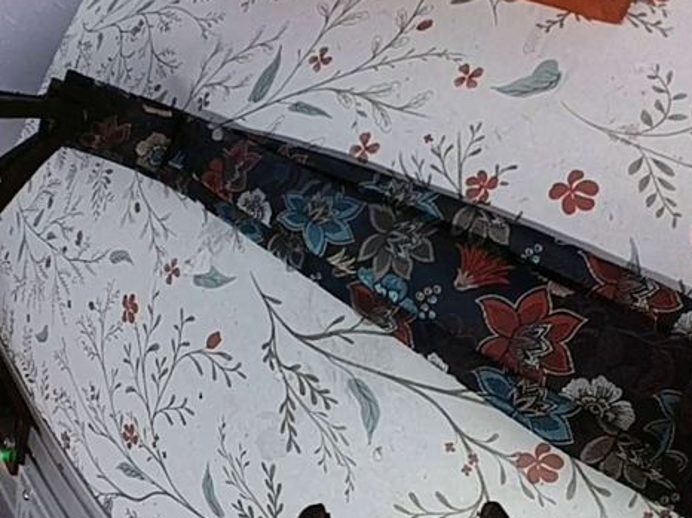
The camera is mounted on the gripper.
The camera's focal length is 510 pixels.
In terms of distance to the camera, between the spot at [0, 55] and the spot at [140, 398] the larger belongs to the spot at [0, 55].
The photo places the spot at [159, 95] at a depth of 323 millimetres.
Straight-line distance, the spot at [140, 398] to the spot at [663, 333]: 267 millimetres.
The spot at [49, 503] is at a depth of 326 millimetres.
